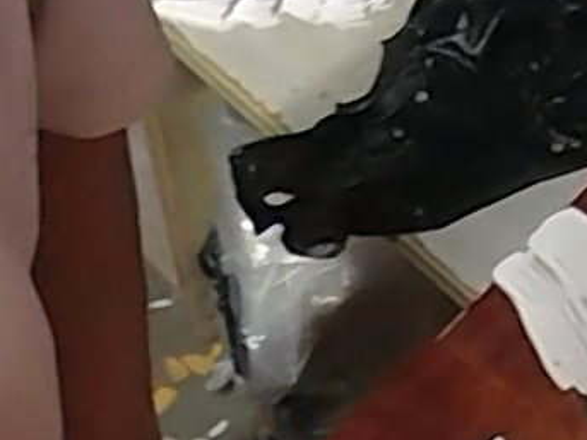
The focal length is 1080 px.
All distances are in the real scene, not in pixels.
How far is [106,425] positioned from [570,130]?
19.79 inches

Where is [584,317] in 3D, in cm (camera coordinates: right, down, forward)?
(16.3, 5.4, 58.7)

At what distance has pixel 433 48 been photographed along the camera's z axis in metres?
0.883

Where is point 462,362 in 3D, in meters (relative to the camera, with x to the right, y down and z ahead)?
(0.100, 0.084, 0.623)

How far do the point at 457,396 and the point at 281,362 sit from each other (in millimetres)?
658

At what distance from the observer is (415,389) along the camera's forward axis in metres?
0.608

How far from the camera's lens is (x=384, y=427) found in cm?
58.3

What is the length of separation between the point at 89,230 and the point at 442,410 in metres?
0.224

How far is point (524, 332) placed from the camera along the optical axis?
625mm

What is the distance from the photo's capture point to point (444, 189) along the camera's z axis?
84.3 cm

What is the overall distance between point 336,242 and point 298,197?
0.150 feet

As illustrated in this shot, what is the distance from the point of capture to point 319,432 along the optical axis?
1249 millimetres

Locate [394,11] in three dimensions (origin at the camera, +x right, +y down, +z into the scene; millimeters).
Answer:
(94, -190, 995)

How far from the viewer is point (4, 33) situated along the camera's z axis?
0.325 m

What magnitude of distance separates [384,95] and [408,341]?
0.489 meters

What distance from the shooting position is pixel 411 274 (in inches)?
52.05

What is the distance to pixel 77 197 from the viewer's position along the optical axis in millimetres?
503
